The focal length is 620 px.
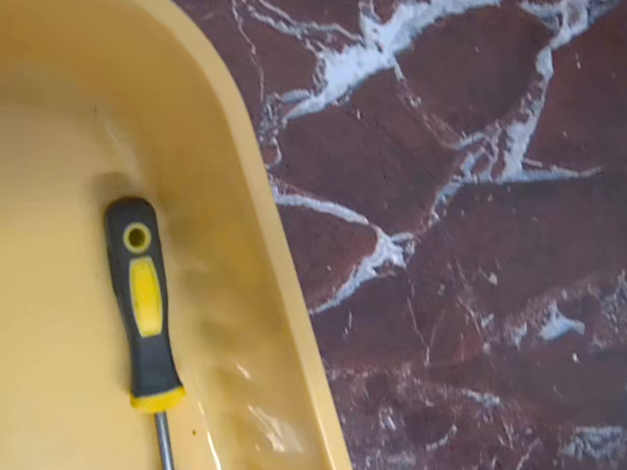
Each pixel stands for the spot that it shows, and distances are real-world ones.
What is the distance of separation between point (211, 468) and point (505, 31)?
19.7 centimetres

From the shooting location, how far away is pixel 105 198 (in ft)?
0.605

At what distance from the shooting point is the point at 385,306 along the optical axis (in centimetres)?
24.2

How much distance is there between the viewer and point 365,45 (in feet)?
0.766

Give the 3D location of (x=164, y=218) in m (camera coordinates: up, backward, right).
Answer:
(0.005, -0.187, -0.047)

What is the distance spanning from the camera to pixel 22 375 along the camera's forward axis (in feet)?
0.572

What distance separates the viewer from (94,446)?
0.185 metres

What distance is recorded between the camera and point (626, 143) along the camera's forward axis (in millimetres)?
302

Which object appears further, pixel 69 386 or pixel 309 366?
pixel 69 386

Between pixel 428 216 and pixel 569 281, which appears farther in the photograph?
pixel 569 281

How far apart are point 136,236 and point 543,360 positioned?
0.610ft

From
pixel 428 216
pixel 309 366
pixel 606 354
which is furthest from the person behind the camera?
pixel 606 354

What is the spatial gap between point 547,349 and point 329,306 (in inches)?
4.25

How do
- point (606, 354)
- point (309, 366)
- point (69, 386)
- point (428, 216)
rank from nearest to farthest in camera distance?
point (309, 366), point (69, 386), point (428, 216), point (606, 354)

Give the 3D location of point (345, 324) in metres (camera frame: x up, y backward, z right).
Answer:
(-0.031, -0.234, 0.010)

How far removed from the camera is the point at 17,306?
173 mm

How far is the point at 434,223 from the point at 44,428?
15.8 centimetres

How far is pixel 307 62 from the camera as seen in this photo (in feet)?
0.729

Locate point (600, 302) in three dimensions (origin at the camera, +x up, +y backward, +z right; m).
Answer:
(-0.028, -0.297, 0.124)

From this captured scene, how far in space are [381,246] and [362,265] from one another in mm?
11

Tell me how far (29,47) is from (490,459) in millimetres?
228

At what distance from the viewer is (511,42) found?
0.268m
